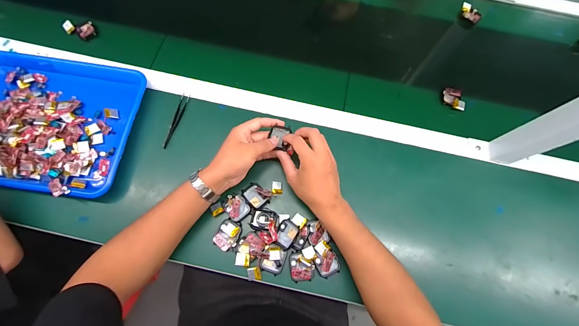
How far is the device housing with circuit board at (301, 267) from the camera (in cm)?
42.2
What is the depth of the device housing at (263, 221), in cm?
44.6
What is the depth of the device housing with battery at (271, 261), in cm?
42.6
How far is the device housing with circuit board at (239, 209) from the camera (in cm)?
45.1
